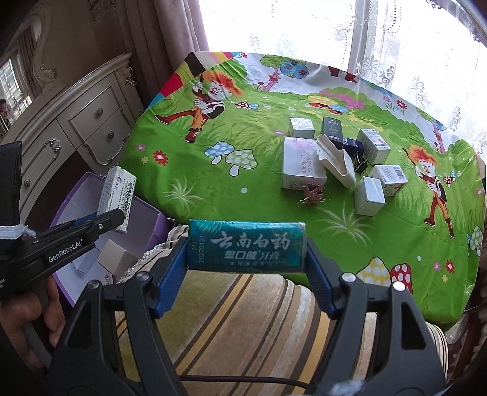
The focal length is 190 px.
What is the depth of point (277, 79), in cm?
52.6
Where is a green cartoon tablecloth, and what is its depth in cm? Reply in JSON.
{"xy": [213, 189], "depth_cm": 28.7}
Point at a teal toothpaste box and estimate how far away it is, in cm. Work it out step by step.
Pixel: (246, 245)
Edge pixels: (245, 273), (247, 221)
Size in the image = sqrt((247 - 245)^2 + (273 - 221)^2) = 52 px
Physical size ≈ 2.9 cm
Depth = focal length * physical size / size in the image = 190 * 2.9 / 52 = 10.6 cm
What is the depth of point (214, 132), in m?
0.373
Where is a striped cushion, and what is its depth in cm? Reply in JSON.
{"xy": [243, 329], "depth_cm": 12.2}
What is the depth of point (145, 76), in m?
0.555
